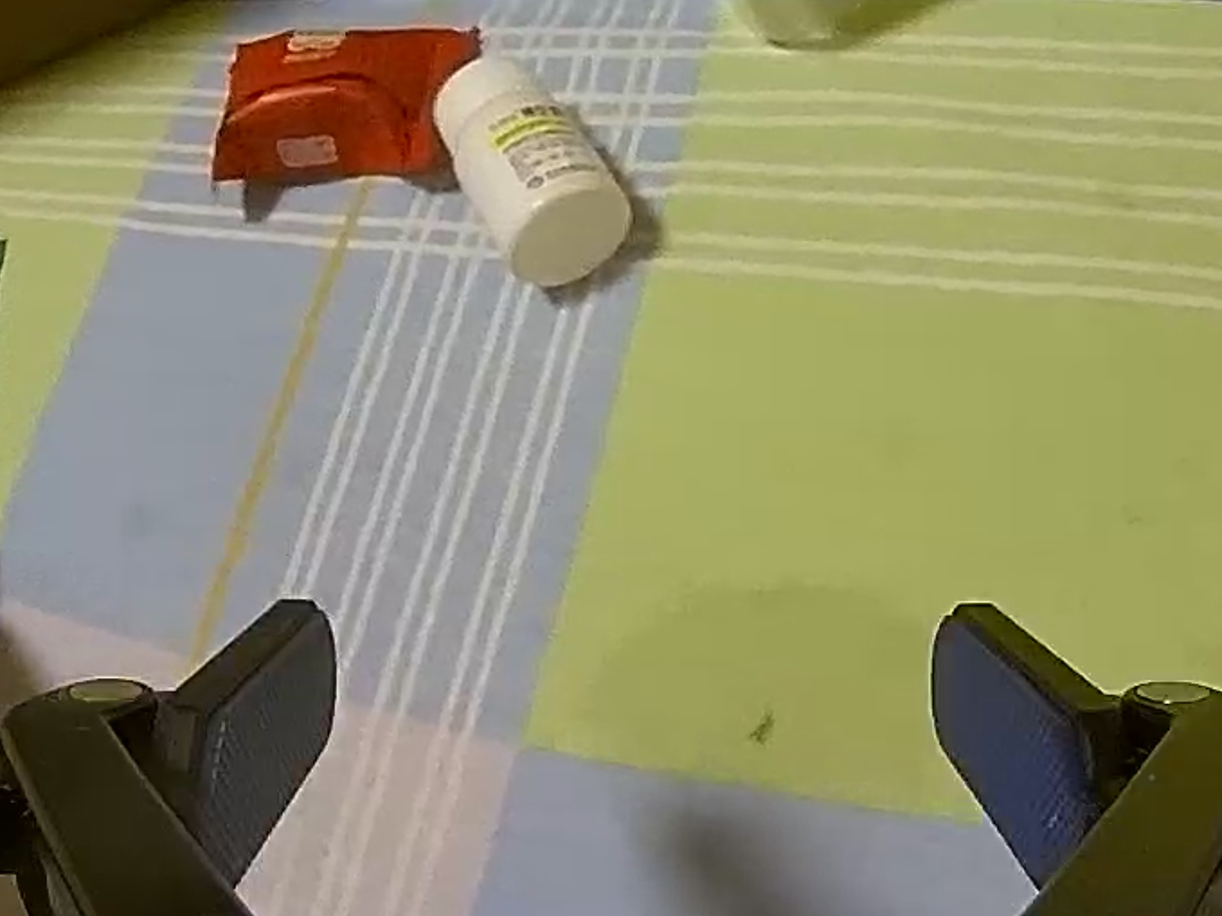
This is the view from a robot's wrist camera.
<question>If this photo were mirrored horizontally, would the small white pill bottle at (531, 170) appear to the right or left of the red snack packet at (312, 105)?</question>
<answer>left</answer>
<question>After turning the printed photo 180 degrees, which side of the red snack packet at (312, 105) is the small white pill bottle at (531, 170) on, right or left?</question>
<answer>left</answer>
